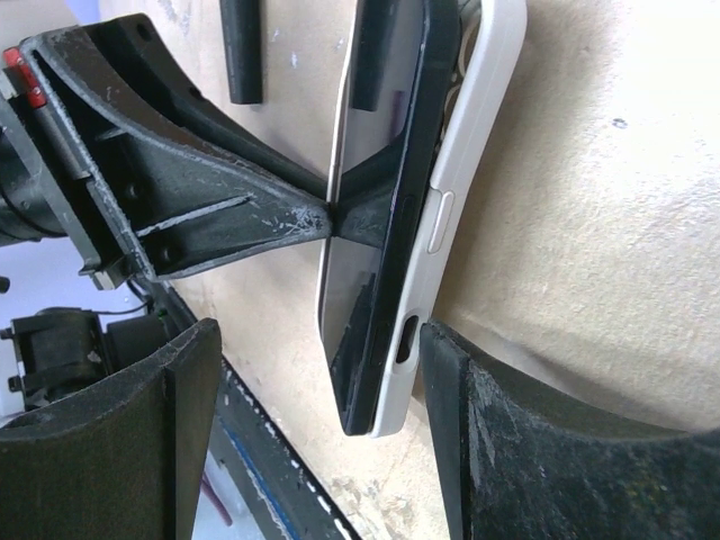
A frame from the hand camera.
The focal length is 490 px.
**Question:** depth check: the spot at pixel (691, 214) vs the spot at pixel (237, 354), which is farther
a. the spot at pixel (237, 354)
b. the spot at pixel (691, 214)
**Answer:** a

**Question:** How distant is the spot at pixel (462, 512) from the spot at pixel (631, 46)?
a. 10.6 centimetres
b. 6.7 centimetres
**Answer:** a

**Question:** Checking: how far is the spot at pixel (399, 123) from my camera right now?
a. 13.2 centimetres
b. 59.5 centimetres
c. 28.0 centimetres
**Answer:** a

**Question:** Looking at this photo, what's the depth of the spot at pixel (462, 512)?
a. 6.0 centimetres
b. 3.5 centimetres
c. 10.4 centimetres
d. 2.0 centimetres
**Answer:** c

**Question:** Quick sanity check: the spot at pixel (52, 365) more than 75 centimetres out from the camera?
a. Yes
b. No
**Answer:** b

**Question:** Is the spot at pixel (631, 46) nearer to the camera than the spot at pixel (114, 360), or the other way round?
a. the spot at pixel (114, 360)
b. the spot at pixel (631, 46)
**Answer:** b

